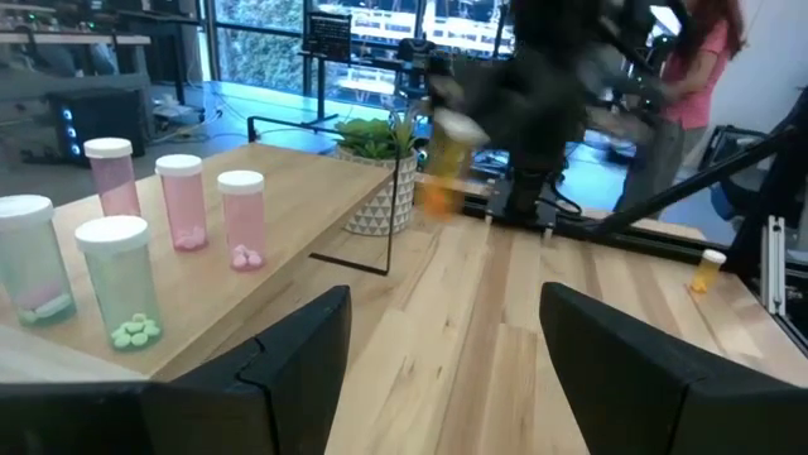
In the pointing direction, the distance still to close between the jaws and the pink white-capped medicine bottle at (240,183) is 5.6 inches.
Lining the jaws up with the white cap at (27,209) requires a translation of 7.2 inches to the left and 0.1 inches up.
The arm's lateral step to align the jaws with the pink white-capped medicine bottle at (240,183) is 4.4 inches to the left.
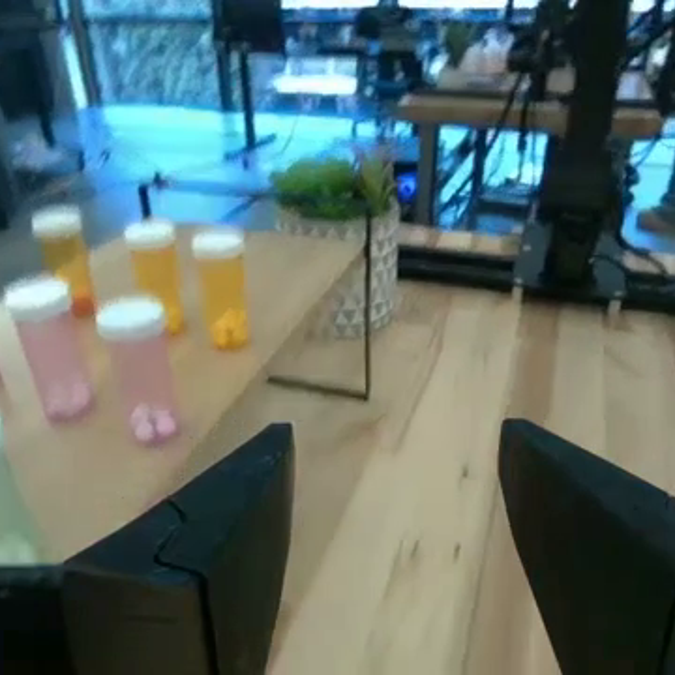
In the pointing direction, the distance still to close between the jaws and the white cap at (132,319) is 5.2 inches.
The arm's lateral step to align the jaws with the white cap at (132,319) is 3.7 inches to the left.
